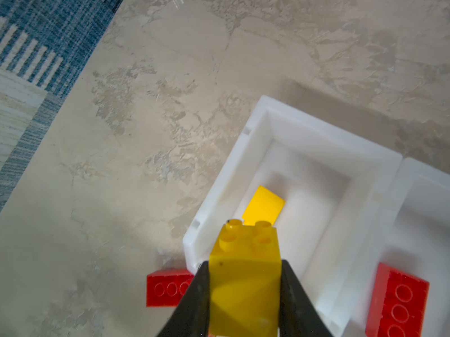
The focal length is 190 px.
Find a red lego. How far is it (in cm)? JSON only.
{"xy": [400, 290], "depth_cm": 16.8}
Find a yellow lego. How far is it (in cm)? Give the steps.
Position in the image: (244, 263)
Opposite edges: (210, 278), (280, 278)
Size in pixels = 280 - 210 = 70 px
Real size ~ 3.1 cm
Distance from the camera = focal length * real size / size in pixels = 190 * 3.1 / 70 = 8.4 cm
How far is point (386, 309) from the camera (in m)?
0.166
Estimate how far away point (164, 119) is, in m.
0.291
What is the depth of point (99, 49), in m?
0.354
